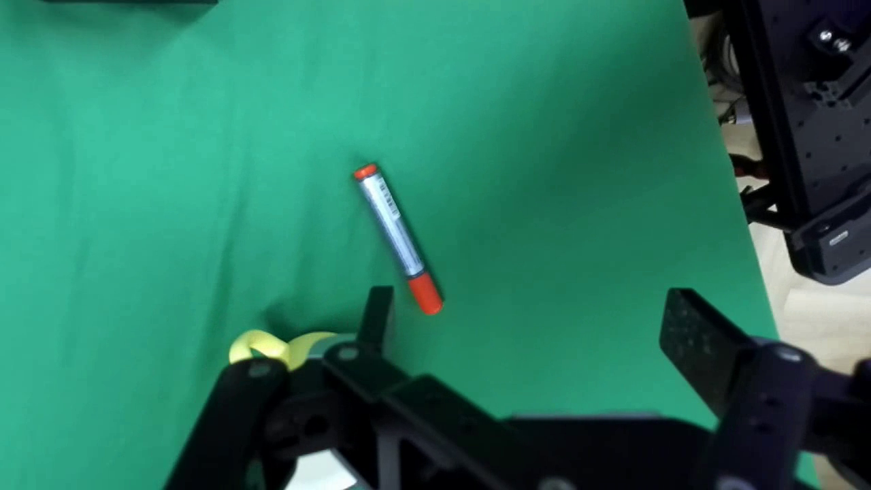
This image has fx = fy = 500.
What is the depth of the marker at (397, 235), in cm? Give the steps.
Physical span: about 12.8 cm
Endpoints: (363, 167), (436, 313)
Span in the image = sqrt((436 - 363)^2 + (313 - 167)^2) = 163 px
Depth = focal length * physical span / span in the image = 500 * 12.8 / 163 = 39.3 cm
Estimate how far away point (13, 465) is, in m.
0.388
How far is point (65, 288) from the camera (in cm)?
36.0
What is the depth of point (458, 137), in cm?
37.7
